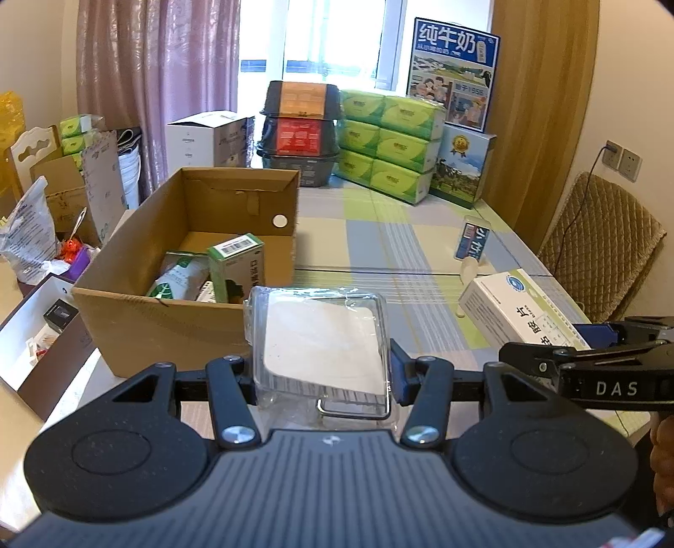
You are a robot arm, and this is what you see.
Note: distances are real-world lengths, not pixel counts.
### What's the straight distance from the spot at pixel x=349, y=368 over to the spot at pixel x=217, y=78? Reply in plain English.
1.690 metres or so.

### how far away is the spot at pixel x=308, y=309 from the camera in this shot
Reply in plain English.
I'd estimate 0.138 metres.

### What depth does the camera see the spot at pixel x=349, y=368 at? Reply in plain English.
Around 0.117 metres.

